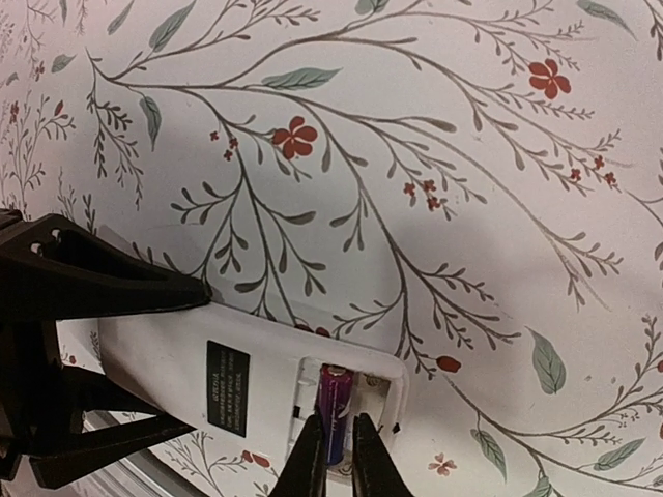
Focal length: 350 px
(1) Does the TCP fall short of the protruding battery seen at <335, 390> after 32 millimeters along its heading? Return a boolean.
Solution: false
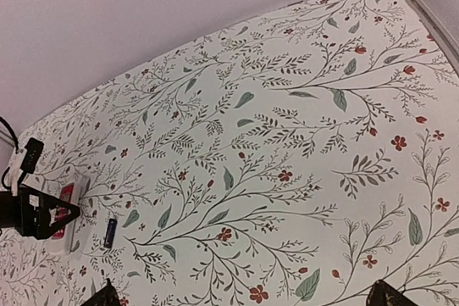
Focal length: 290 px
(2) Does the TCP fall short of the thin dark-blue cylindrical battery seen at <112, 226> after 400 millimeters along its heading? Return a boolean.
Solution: false
